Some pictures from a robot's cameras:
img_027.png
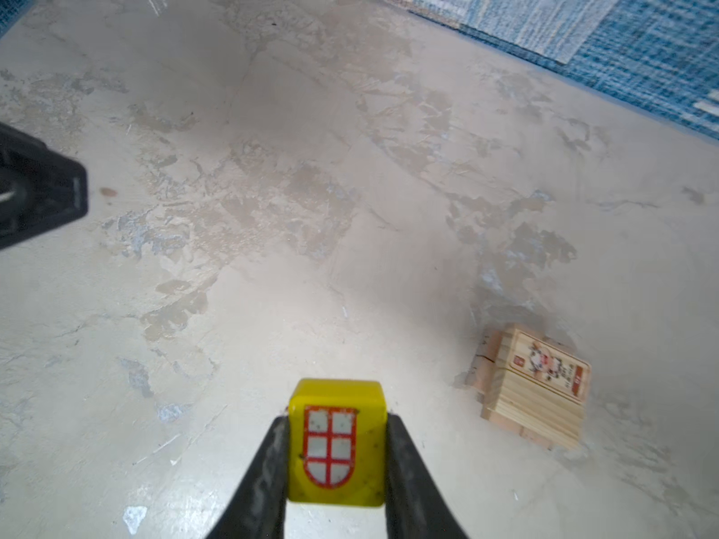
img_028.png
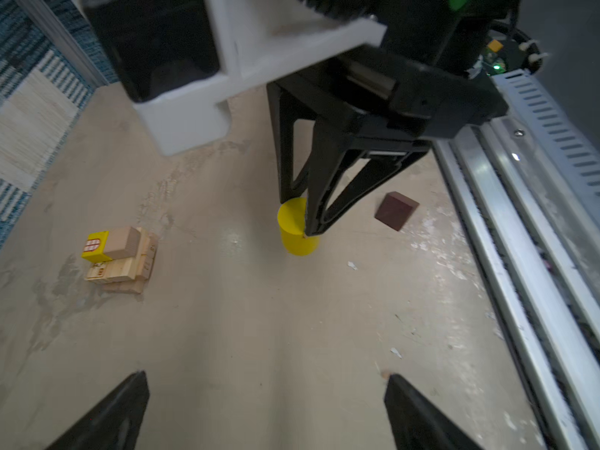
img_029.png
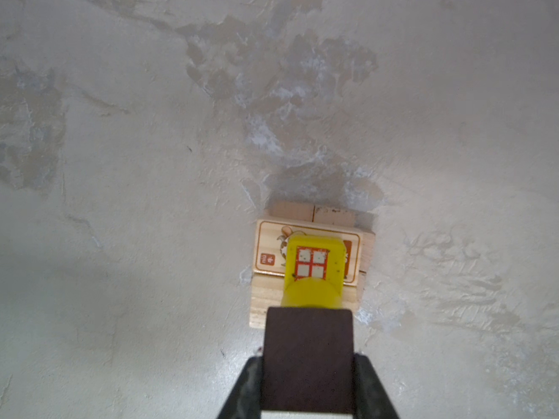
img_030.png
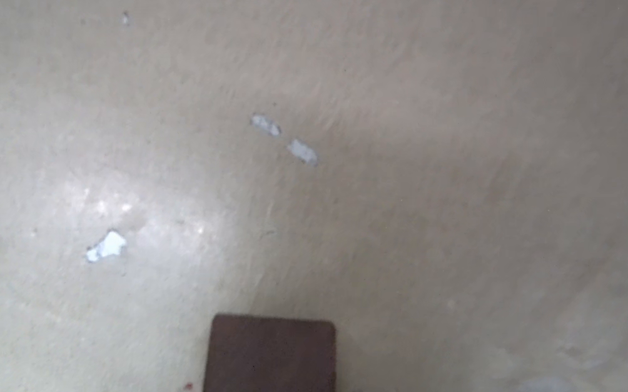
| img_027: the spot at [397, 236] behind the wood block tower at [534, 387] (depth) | 0.06 m |
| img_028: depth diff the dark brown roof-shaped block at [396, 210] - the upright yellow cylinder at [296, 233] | 0.11 m |
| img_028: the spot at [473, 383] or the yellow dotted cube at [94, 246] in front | the spot at [473, 383] |
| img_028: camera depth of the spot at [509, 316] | 0.24 m |
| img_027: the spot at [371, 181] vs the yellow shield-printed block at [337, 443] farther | the spot at [371, 181] |
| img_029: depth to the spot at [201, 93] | 0.20 m |
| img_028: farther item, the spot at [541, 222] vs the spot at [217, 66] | the spot at [541, 222] |
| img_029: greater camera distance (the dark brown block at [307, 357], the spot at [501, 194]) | the spot at [501, 194] |
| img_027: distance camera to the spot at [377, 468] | 0.09 m |
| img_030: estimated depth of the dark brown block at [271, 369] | 0.10 m |
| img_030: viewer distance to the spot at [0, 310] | 0.10 m |
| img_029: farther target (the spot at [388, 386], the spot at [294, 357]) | the spot at [388, 386] |
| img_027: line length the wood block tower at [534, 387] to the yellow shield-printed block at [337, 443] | 0.20 m |
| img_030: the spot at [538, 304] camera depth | 0.10 m |
